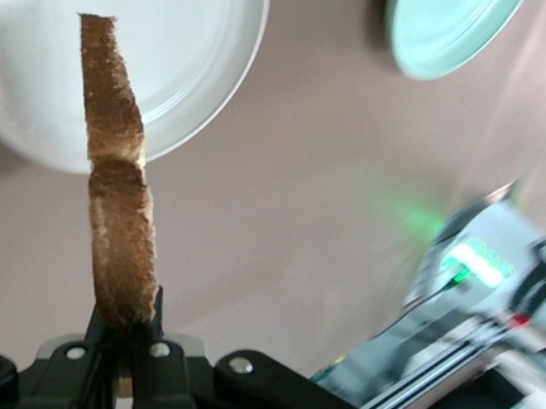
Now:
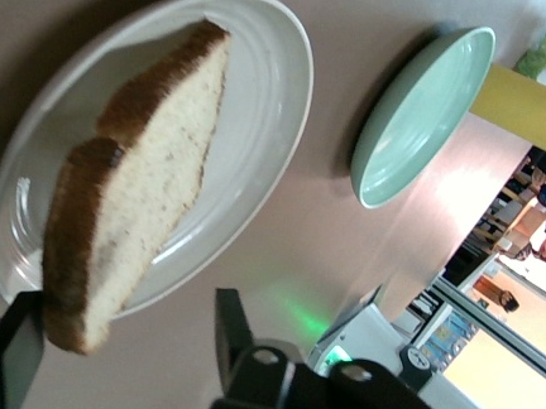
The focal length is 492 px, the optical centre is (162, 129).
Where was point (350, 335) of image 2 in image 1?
[475, 232]
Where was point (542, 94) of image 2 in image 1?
out of view
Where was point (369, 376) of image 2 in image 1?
on the gripper
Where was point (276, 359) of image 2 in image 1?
on the gripper
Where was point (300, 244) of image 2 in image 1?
[356, 125]
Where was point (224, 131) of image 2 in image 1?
[195, 4]
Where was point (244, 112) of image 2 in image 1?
out of view
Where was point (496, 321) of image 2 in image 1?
out of view
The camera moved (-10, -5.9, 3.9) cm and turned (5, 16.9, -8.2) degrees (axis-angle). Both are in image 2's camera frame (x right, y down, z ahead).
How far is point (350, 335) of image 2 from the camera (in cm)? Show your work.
In image 1: (475, 232)
Lens distortion: small
Corrected for the turn = (475, 232) rotated by (-5, -16.9, 8.2) degrees = (286, 292)
Shift in x = 286 - 350 = -64 px
Pixels from centre = 286 - 162 = 124 px
Depth = (focal length * move right - pixels from centre * move ahead) / shift = (492 * (-10) - 124 * 3.9) / (-64) = (-4920 - 483.6) / (-64) = -5403.6 / (-64) = 84.4 cm
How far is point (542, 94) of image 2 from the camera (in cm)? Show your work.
In image 1: out of view, so can't triangulate
Depth ≈ 53.6 cm
